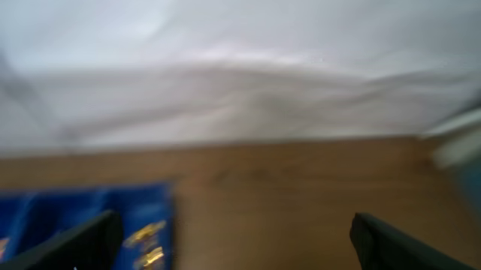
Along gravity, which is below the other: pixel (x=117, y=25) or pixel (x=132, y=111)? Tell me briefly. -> Pixel (x=132, y=111) is lower.
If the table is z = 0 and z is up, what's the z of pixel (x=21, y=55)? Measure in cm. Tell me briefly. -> Its height is 22.7 centimetres.
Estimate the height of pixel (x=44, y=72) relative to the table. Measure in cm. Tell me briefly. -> Its height is 20.4 centimetres.
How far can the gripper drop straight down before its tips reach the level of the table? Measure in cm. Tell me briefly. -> The tips are 35.0 centimetres up.
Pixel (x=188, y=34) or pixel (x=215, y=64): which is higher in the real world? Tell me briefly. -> It's pixel (x=188, y=34).
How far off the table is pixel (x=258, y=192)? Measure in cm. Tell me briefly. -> It's 0.0 centimetres up.
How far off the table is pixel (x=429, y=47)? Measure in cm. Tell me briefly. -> It's 25.5 centimetres up.
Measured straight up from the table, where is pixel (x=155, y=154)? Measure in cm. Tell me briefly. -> It's 0.0 centimetres up.
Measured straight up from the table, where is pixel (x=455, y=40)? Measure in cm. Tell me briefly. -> It's 26.7 centimetres up.
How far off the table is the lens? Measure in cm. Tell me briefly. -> It's 44.9 centimetres up.
